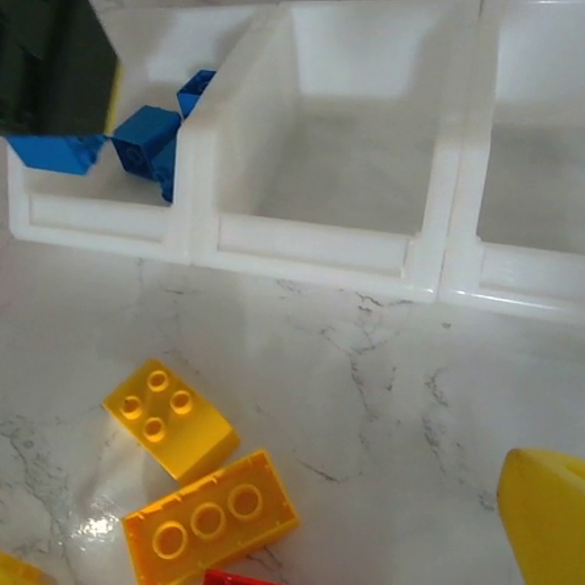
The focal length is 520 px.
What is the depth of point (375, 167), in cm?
32.9
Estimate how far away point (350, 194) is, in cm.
31.6
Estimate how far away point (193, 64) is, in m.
0.376
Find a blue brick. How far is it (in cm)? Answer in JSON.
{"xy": [66, 155], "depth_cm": 24.5}
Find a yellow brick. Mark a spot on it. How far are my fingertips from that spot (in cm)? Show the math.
Where the fingertips would meet: pixel (245, 473), depth ≈ 9.3 cm
Yellow brick: pixel (235, 512), depth ≈ 19.8 cm
Ahead = object depth - fingertip depth = 19.8 - 9.3 = 10.5 cm
Right of the fingertips ≈ -0.3 cm
Down from the fingertips ≈ 5.6 cm
Total distance = sqrt(ahead^2 + right^2 + down^2) = sqrt(10.5^2 + (-0.3)^2 + 5.6^2) = 11.9 cm
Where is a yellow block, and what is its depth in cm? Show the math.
Pixel: (182, 430)
Edge pixels: (147, 448), (199, 396)
Apparent size = sqrt((199 - 147)^2 + (448 - 396)^2) = 74 px
True size ≈ 3.0 cm
Distance = focal length * true size / apparent size = 520 * 3.0 / 74 = 21.1 cm
